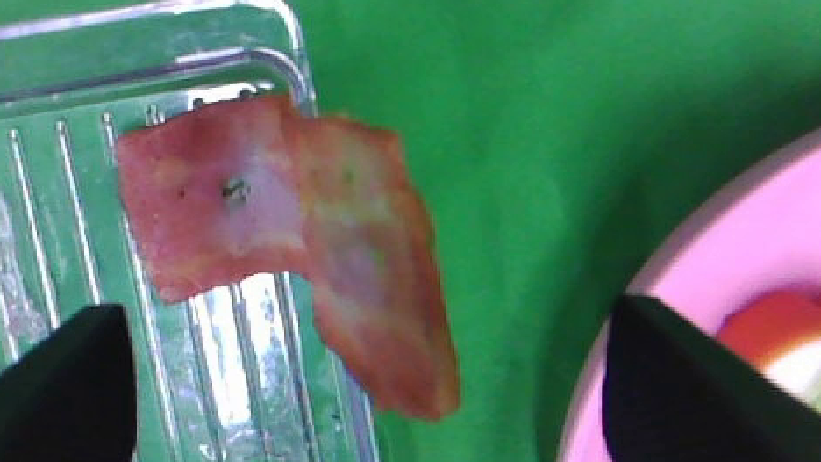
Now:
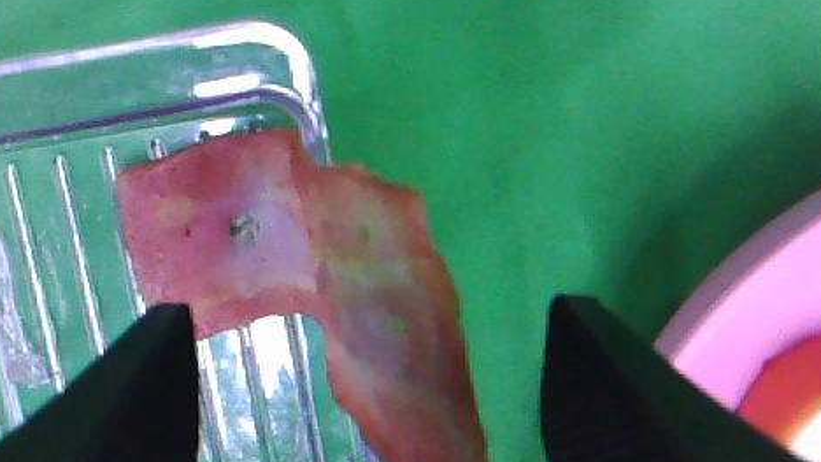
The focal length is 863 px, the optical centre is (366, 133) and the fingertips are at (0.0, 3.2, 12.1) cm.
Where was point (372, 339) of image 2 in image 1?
[355, 274]
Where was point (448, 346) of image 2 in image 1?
[423, 272]
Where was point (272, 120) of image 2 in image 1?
[263, 88]
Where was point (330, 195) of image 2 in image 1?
[317, 143]
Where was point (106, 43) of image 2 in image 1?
[107, 7]
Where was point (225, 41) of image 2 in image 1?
[220, 6]
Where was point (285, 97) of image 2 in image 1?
[275, 59]
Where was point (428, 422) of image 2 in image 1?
[405, 345]
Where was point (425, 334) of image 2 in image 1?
[402, 263]
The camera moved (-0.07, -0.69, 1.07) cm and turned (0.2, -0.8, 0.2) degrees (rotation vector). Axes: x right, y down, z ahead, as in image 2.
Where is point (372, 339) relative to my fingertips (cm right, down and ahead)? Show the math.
Match in image 1: (355, 274)
Lens distortion: small
With the camera's turn undone = (355, 274) rotated by (-0.2, 0.8, -0.2) degrees = (368, 277)
Shift in y = 277 - 339 = -62 px
Pixels from centre = 277 - 133 = 144 px
Depth = (focal length · move down - pixels from centre · move ahead) / shift = (863 · (-0.69) - 144 · 1.07) / (-62) = (-595.47 - 154.08) / (-62) = -749.55 / (-62) = 12.1 cm
Right of the camera = (x - centre x) · depth / focal length = (372 - 366) · 12.1 / 863 = 0.1 cm
Down from the camera = (y - centre y) · depth / focal length = (339 - 133) · 12.1 / 863 = 2.9 cm
From the fingertips = (right, down, depth) - fingertips = (0.1, 2.9, 12.1) - (0.0, 3.2, 12.1) = (0.1, -0.3, 0.0) cm
Between the fingers? yes
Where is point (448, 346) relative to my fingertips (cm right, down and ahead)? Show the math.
Match in image 1: (423, 272)
Lens distortion: small
With the camera's turn undone = (423, 272) rotated by (-0.2, 0.8, -0.2) degrees = (436, 275)
Shift in y = 275 - 346 = -71 px
Pixels from centre = 275 - 133 = 142 px
Depth = (focal length · move down - pixels from centre · move ahead) / shift = (863 · (-0.69) - 142 · 1.07) / (-71) = (-595.47 - 151.94) / (-71) = -747.41 / (-71) = 10.5 cm
Right of the camera = (x - centre x) · depth / focal length = (448 - 366) · 10.5 / 863 = 1.0 cm
Down from the camera = (y - centre y) · depth / focal length = (346 - 133) · 10.5 / 863 = 2.6 cm
From the fingertips = (right, down, depth) - fingertips = (1.0, 2.6, 10.5) - (0.0, 3.2, 12.1) = (1.0, -0.6, -1.6) cm
Between the fingers? maybe
